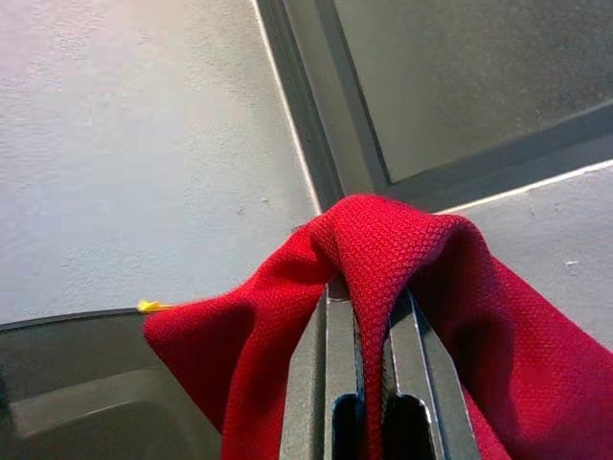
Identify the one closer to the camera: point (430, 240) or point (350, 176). Closer: point (430, 240)
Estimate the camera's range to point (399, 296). The depth is 82 millimeters.
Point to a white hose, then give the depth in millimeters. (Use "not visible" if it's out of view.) not visible
